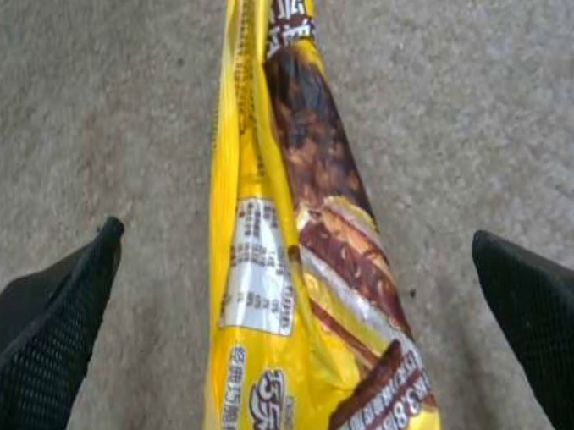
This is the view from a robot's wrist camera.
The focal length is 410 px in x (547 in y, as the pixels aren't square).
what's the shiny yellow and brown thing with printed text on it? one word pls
Wrapper

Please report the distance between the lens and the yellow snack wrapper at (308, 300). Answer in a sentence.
The camera is 4.8 in from the yellow snack wrapper at (308, 300).

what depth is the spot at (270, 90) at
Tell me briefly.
The camera is 5.3 in from the spot at (270, 90).

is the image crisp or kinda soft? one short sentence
It's a bit soft and low-res, with the fine print hard to read.

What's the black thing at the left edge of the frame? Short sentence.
It's a dark, ridged gripper finger.

